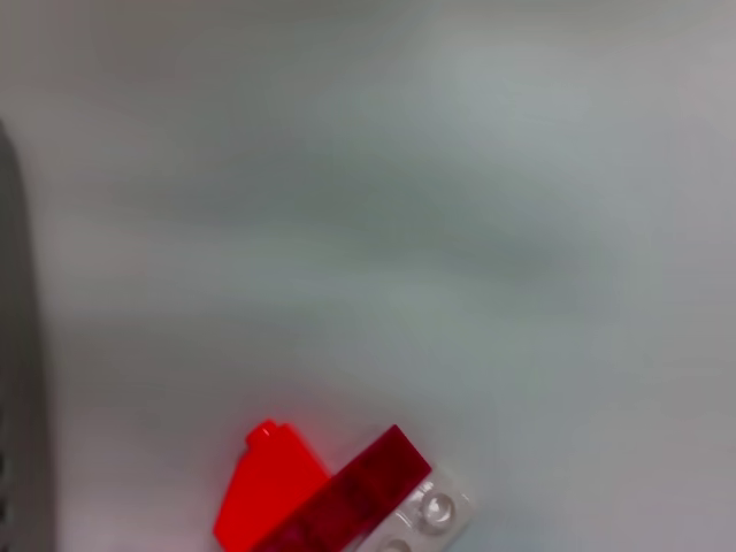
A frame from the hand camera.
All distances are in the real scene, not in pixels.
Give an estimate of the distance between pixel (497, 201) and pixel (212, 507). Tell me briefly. I'd say 0.118 m.
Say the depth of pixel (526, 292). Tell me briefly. 0.200 m.
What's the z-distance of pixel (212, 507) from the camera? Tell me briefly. The camera is 0.191 m from pixel (212, 507).
